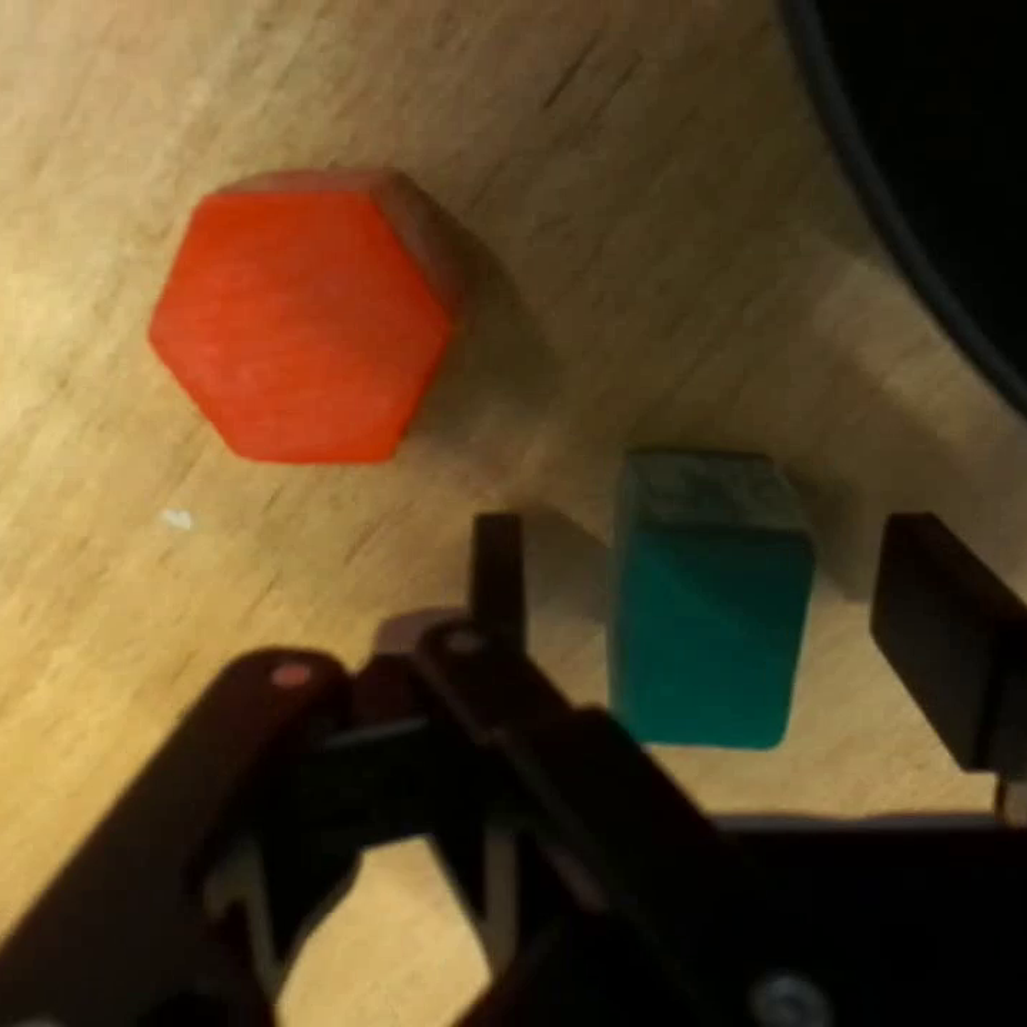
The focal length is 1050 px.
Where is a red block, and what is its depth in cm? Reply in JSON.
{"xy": [308, 301], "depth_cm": 12.7}
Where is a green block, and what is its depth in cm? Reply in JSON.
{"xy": [715, 544], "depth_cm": 13.9}
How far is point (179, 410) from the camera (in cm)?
16.6
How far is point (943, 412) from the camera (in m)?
0.162
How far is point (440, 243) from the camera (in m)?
0.149
